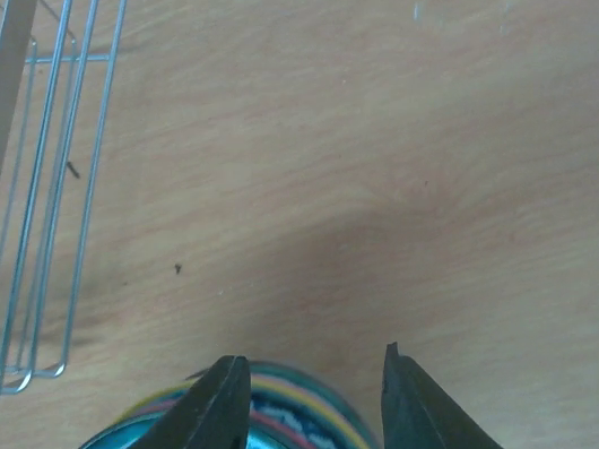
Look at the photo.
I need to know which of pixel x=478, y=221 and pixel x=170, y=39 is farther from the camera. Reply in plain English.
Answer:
Between pixel x=478, y=221 and pixel x=170, y=39, the one lying at greater depth is pixel x=170, y=39.
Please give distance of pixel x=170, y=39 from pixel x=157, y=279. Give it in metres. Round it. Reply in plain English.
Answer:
The direct distance between pixel x=170, y=39 and pixel x=157, y=279 works out to 0.16 metres.
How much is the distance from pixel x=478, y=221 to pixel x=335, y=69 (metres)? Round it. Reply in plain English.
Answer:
As the crow flies, pixel x=478, y=221 to pixel x=335, y=69 is 0.12 metres.
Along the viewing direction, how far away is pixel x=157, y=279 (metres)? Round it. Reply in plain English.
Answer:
Seen from the camera, pixel x=157, y=279 lies at a depth of 0.27 metres.
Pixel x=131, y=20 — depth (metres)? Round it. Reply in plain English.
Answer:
In this image, the depth of pixel x=131, y=20 is roughly 0.31 metres.
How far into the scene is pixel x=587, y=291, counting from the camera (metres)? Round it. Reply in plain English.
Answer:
Judging by eye, pixel x=587, y=291 is 0.22 metres from the camera.
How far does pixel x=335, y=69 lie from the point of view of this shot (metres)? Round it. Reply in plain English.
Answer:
The depth at pixel x=335, y=69 is 0.27 metres.
